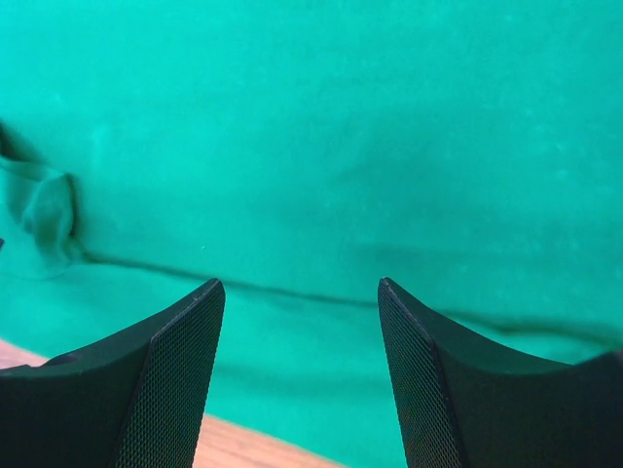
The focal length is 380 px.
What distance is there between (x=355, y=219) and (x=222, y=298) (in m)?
0.097

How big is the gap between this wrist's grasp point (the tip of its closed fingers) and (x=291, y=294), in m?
0.099

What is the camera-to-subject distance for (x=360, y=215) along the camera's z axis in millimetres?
217

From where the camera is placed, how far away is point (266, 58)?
21.7 centimetres

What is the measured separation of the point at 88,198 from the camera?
30.0cm

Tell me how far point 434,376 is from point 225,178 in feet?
0.643

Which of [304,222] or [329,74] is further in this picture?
[304,222]

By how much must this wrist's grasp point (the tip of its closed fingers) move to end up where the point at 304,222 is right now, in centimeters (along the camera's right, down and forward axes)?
(0.0, -2.8, 8.2)

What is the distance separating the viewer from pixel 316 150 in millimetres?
218

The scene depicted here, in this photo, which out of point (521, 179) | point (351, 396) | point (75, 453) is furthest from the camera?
point (351, 396)

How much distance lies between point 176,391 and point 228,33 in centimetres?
20.2

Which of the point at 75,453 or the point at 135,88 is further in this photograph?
the point at 135,88

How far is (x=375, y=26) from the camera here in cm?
19.1

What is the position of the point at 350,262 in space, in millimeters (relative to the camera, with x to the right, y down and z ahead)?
(22, 16, 225)

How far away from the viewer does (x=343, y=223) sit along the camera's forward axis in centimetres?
22.2

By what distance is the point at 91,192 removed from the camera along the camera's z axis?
0.296 m

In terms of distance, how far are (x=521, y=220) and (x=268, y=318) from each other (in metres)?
0.163

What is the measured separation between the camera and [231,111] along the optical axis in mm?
233

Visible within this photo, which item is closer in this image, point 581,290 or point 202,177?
point 581,290

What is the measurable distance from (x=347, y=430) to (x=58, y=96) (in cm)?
32.1

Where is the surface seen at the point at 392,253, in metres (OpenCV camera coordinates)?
(0.044, 0.009, 0.214)

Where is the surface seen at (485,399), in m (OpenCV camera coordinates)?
(0.026, 0.024, 0.057)

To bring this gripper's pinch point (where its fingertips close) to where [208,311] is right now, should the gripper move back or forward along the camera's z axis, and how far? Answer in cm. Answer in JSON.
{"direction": "back", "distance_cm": 2.1}

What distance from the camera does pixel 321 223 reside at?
22.7cm

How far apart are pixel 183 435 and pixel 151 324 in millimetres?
33

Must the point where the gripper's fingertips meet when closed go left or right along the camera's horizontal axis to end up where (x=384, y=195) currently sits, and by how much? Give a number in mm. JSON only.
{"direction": "right", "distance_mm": 45}

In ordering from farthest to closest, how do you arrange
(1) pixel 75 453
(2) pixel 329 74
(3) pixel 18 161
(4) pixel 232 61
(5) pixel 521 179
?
(3) pixel 18 161, (4) pixel 232 61, (2) pixel 329 74, (5) pixel 521 179, (1) pixel 75 453
